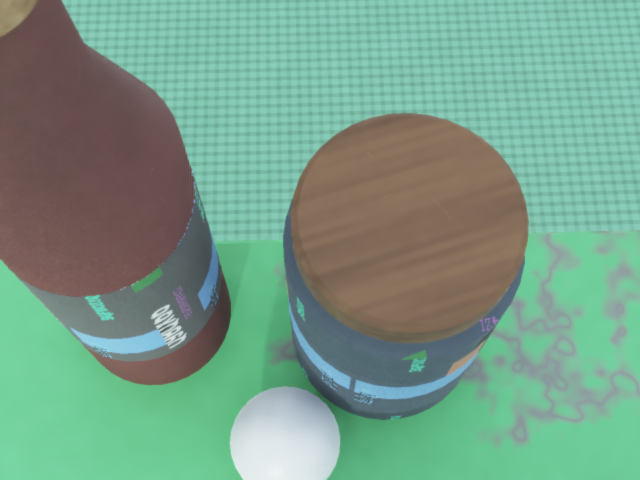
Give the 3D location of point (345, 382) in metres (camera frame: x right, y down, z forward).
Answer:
(0.009, 0.048, 0.303)

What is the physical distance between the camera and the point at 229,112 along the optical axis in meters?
1.30

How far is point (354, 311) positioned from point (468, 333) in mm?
37

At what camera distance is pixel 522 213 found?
251 millimetres

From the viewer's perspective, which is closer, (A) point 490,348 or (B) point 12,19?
(B) point 12,19

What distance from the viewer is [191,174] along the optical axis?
25.7 cm

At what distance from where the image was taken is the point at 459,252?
247mm

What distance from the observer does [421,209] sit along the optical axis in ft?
0.82

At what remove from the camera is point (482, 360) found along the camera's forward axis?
360 mm

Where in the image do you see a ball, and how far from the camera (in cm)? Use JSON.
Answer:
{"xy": [285, 437], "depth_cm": 31.0}

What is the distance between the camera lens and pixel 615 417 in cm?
35.2

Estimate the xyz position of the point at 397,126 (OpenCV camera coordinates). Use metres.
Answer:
(0.022, -0.033, 0.261)

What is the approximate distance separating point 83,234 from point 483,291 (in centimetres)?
10.5

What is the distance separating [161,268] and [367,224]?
0.194 ft

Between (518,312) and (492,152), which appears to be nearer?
(492,152)

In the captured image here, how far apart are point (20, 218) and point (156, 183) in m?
0.03

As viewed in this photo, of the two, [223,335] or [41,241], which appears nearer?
[41,241]

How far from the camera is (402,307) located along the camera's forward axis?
0.24 m
